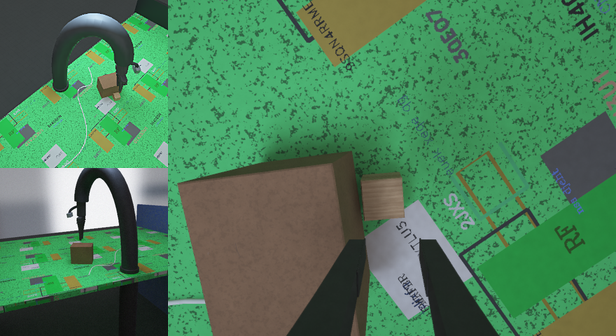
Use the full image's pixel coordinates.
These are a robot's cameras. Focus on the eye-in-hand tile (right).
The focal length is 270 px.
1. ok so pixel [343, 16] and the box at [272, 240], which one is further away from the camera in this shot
Pixel [343, 16], it's more distant.
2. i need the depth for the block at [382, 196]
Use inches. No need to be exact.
It's 8 in away.
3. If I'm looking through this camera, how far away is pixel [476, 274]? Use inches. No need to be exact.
10 in or so.
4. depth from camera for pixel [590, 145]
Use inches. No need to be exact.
Roughly 10 in.
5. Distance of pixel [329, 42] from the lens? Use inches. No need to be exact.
The depth is 9 in.
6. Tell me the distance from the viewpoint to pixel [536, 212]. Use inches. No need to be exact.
It's roughly 10 in from the lens.
